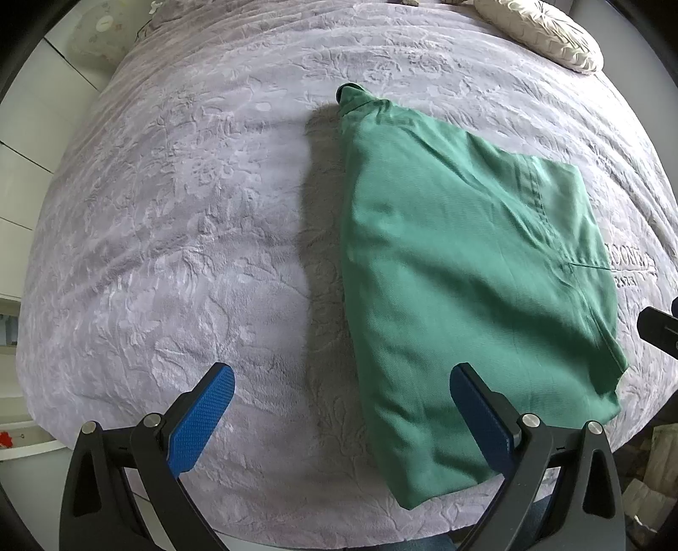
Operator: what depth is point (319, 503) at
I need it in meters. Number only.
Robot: 0.183
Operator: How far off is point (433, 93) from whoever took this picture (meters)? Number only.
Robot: 0.252
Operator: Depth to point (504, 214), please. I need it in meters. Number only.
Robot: 0.178
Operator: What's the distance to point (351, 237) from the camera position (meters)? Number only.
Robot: 0.191
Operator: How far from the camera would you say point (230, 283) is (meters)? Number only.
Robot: 0.232
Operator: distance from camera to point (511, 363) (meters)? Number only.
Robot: 0.156
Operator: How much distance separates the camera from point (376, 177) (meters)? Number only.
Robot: 0.192
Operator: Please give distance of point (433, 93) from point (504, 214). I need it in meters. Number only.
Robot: 0.205
